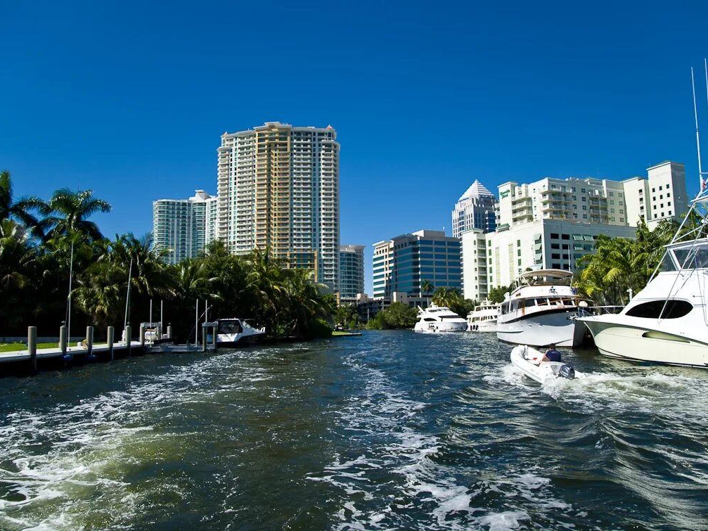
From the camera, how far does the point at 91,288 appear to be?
45162 millimetres

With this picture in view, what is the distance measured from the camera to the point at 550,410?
1549 centimetres

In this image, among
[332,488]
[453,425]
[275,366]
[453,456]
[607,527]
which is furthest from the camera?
[275,366]

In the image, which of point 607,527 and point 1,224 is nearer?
point 607,527

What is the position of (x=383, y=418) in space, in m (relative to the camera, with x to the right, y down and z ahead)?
(0.85, 4.40, 15.18)

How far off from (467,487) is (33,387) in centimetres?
1953

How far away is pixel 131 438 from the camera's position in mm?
12709

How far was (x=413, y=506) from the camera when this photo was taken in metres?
8.44

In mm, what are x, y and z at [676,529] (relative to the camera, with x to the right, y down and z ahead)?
(4505, 3682, 7349)

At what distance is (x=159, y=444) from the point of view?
12185 mm

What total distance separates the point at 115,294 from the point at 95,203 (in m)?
15.6

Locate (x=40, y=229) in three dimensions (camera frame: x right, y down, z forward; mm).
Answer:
(-31866, -3631, 54166)

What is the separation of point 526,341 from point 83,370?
3192 cm

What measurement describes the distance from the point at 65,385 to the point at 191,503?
56.0 feet

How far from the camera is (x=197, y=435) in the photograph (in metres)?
13.0

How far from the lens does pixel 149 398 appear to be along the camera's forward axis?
19.0 meters

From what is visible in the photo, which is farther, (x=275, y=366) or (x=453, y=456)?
(x=275, y=366)

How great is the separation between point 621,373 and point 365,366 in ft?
44.5

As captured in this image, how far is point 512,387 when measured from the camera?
66.5ft

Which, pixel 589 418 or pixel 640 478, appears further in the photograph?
pixel 589 418

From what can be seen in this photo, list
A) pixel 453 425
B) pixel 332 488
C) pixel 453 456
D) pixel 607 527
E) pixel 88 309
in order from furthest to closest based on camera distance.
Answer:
pixel 88 309 > pixel 453 425 > pixel 453 456 > pixel 332 488 > pixel 607 527

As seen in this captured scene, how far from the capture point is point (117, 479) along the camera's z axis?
31.8 feet

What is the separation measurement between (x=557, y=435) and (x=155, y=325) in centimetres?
4091
